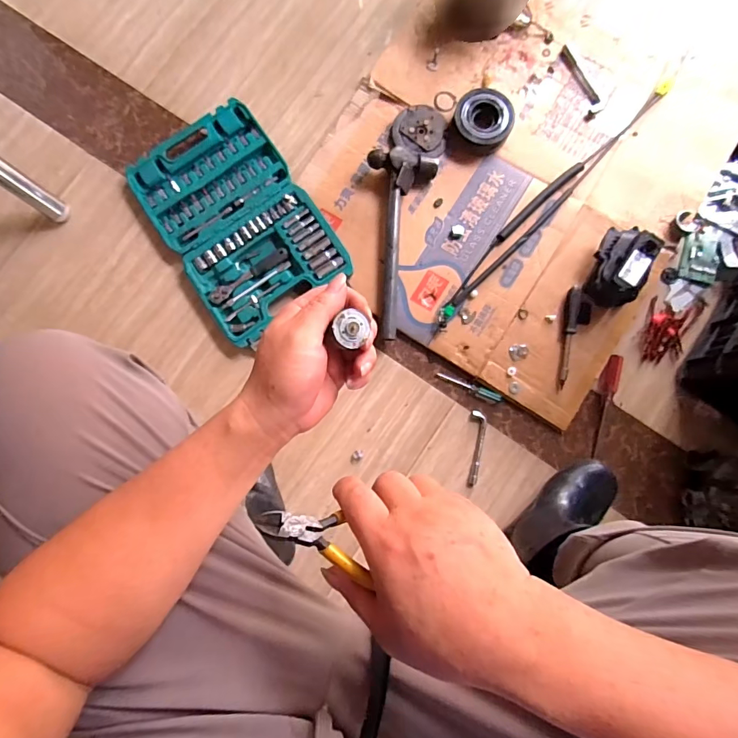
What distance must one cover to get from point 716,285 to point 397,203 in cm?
57.5

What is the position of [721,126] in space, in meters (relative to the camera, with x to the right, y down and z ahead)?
(0.630, -0.433, 0.764)

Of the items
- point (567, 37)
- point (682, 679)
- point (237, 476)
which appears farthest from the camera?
point (567, 37)

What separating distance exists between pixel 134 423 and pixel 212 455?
0.098 metres

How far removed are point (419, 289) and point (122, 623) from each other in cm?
61.2

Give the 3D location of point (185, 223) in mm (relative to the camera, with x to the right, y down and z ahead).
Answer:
(-323, -256, 755)

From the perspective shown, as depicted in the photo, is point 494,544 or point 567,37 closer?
point 494,544

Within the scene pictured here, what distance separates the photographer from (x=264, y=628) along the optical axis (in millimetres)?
342

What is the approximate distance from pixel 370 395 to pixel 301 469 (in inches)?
6.78

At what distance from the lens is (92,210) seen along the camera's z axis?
790 millimetres

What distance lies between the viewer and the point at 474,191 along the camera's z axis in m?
0.767

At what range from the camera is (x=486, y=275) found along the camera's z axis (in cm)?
73.5

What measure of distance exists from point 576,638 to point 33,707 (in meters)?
0.292

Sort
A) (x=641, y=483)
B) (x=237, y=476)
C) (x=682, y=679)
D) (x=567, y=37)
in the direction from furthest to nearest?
1. (x=567, y=37)
2. (x=641, y=483)
3. (x=237, y=476)
4. (x=682, y=679)

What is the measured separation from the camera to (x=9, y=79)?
84.0 centimetres

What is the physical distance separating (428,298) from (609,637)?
588 mm

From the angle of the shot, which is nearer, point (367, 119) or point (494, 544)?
point (494, 544)

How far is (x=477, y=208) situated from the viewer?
0.762 metres

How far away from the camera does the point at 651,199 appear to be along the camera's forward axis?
0.740 m

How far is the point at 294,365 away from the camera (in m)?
0.290

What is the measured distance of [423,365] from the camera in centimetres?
74.4

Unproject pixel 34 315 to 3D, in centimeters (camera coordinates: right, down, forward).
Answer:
(-60.0, -9.6, 76.8)

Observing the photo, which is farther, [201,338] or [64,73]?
[64,73]
